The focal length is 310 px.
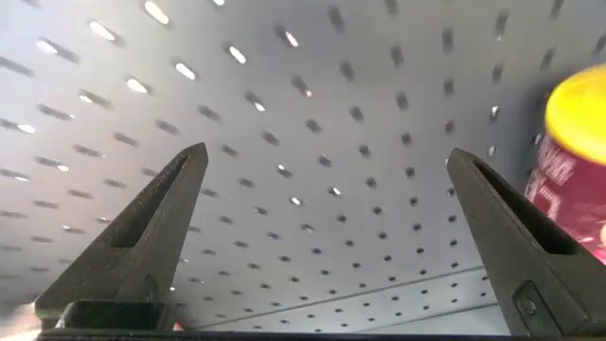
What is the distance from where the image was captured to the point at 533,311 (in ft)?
0.260

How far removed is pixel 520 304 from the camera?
0.084m

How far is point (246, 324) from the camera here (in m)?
0.285

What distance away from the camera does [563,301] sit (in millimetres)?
70

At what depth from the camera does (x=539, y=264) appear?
7.7 centimetres

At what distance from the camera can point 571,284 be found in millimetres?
70

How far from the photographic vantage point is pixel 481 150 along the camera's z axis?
0.190 m
